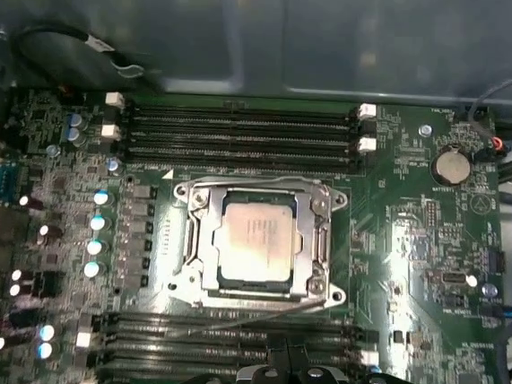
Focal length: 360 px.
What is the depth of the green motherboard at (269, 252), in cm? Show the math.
Physical size ≈ 28.6 cm
Edge pixels: (12, 257), (499, 249)
Size in pixels = √((499 − 12)² + (257 − 249)²) = 487 px
Distance = focal length × physical size ÷ size in pixels = 360 × 28.6 ÷ 487 = 21.1 cm
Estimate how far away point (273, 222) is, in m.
0.201
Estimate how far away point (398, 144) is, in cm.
21.7
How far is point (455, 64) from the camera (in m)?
0.181
